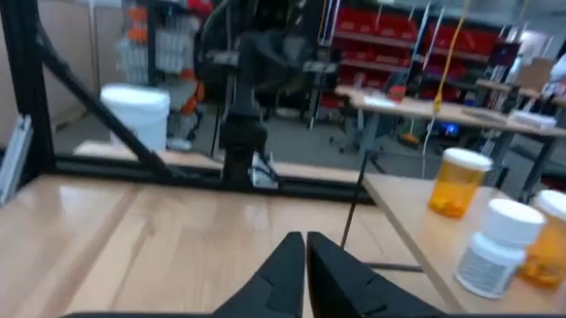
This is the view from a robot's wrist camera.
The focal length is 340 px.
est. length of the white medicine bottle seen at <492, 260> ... 7.3 cm
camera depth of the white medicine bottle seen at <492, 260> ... 23.5 cm
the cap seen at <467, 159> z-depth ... 34.3 cm
